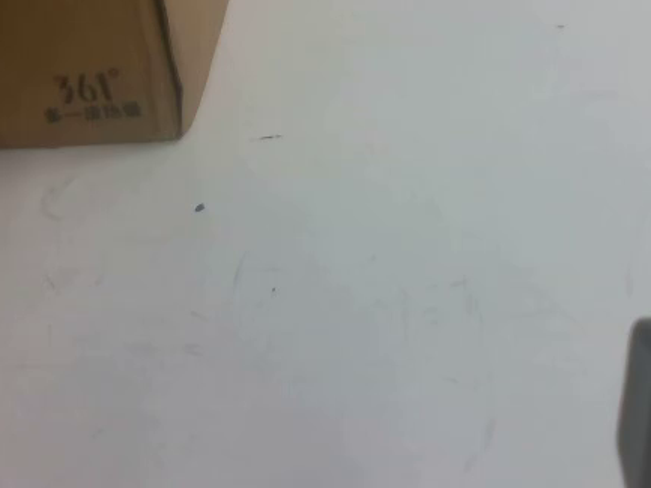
Measured from the camera, the surface at x=584, y=122 is 342mm away.
Ranking the surface at x=615, y=18 and the surface at x=563, y=137 by depth, the farther comes out as the surface at x=615, y=18.
Judging by eye, the surface at x=53, y=203 is 335mm from the camera.
The surface at x=236, y=314 sits 287mm from the camera.
Relative to the camera, the surface at x=8, y=150 sits at a depth of 362mm.
As the crow flies, the surface at x=555, y=110 to the surface at x=563, y=137 is 17mm.
